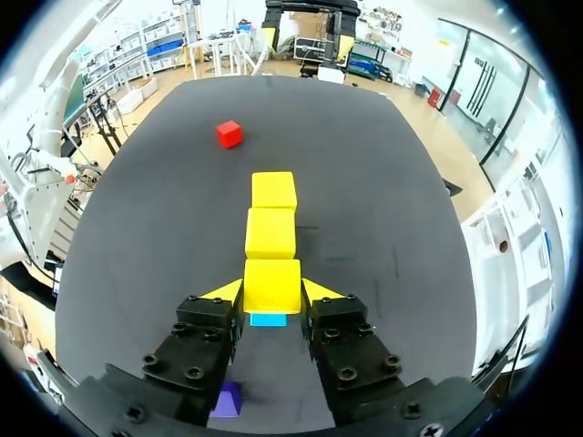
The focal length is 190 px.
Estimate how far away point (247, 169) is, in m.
0.262
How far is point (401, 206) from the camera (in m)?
0.243
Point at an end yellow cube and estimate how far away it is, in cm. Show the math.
Location: (271, 283)
Edge pixels: (244, 287), (301, 287)
Size in pixels = 301 − 244 = 57 px
Actual size ≈ 3.4 cm
Distance = focal length × actual size / size in pixels = 190 × 3.4 / 57 = 11.3 cm
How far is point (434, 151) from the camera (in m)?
1.683
